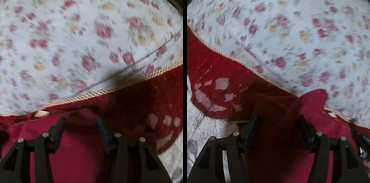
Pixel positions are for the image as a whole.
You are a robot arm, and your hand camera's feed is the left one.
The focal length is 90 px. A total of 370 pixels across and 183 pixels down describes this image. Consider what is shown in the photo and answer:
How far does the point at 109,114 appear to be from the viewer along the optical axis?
0.149m

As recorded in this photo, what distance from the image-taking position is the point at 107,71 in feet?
0.477

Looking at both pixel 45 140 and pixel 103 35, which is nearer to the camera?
pixel 45 140

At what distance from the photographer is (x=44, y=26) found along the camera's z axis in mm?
119

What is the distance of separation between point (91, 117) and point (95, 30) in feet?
0.484

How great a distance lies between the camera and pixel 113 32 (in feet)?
0.371

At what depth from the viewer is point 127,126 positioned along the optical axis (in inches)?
4.85

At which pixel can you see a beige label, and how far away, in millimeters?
(41, 113), 187 millimeters

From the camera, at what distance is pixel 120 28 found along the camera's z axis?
0.356 feet

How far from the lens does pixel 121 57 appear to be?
0.129 meters

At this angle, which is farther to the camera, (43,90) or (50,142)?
(43,90)

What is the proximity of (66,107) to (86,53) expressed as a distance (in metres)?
0.123

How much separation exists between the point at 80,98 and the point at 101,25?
0.492 ft

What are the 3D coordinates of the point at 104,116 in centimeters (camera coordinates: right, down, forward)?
(2.5, 4.5, 15.1)

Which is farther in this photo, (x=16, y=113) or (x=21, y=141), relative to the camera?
(x=16, y=113)

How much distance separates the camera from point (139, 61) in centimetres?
12.8

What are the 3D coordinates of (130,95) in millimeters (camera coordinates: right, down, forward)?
(73, 7, 149)

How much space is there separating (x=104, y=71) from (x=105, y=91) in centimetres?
4.4
